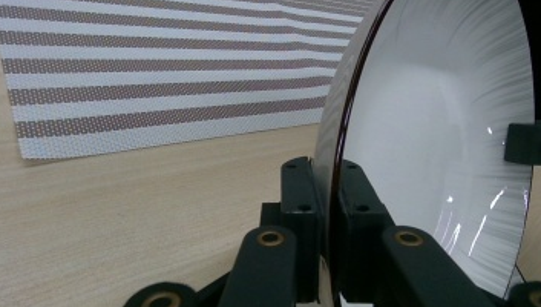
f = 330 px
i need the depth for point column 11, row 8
around 21.7 cm
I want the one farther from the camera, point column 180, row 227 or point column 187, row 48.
point column 187, row 48
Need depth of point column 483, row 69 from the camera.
around 18.0 cm
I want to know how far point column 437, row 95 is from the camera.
around 17.7 cm
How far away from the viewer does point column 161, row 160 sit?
around 19.6 cm
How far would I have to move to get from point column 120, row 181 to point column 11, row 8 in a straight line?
around 13.6 cm
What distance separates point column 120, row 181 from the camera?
around 17.9 cm
